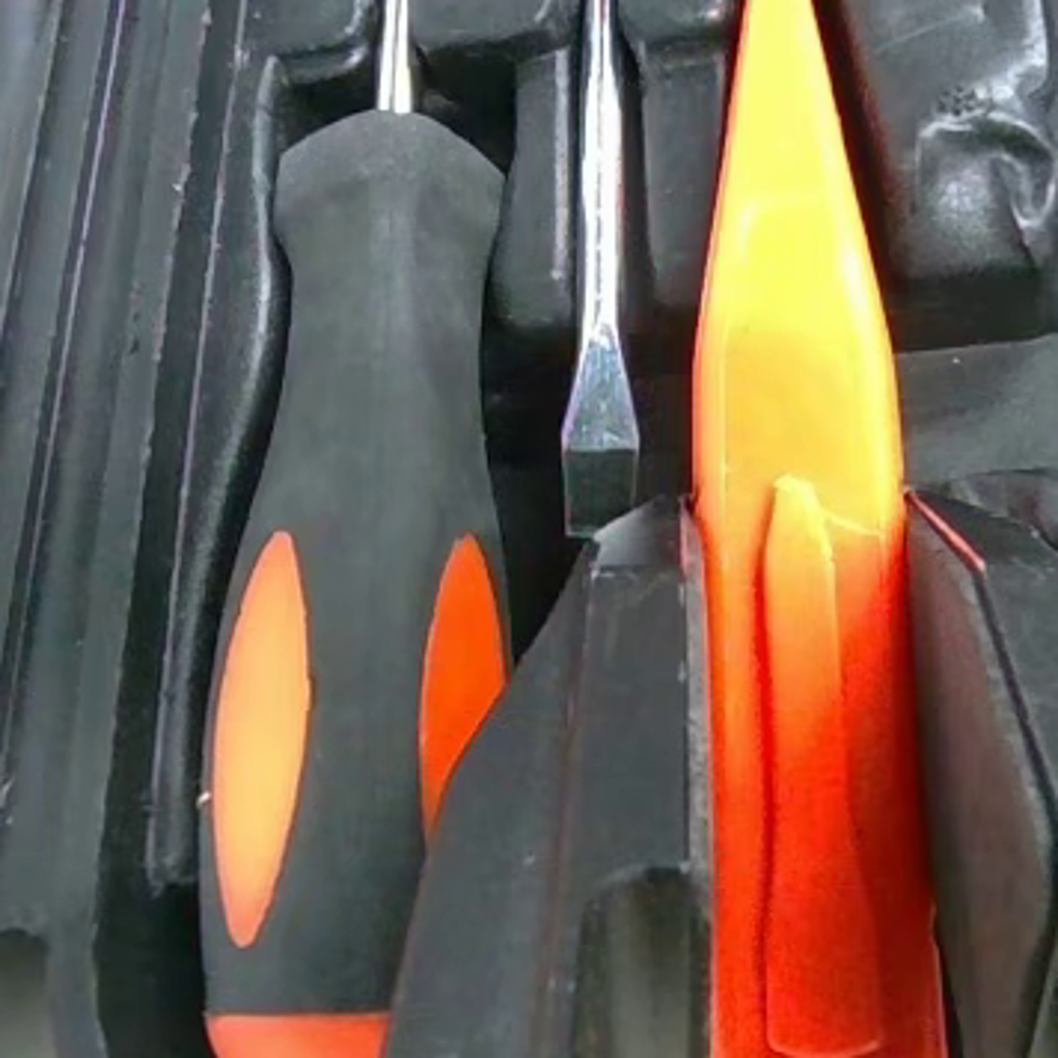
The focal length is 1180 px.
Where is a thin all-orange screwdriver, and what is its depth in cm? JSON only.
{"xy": [797, 652], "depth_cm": 8.5}
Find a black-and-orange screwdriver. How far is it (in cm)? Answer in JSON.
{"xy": [349, 652], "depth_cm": 9.5}
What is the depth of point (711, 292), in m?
0.10
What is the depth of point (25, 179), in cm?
11.4
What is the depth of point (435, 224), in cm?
11.2
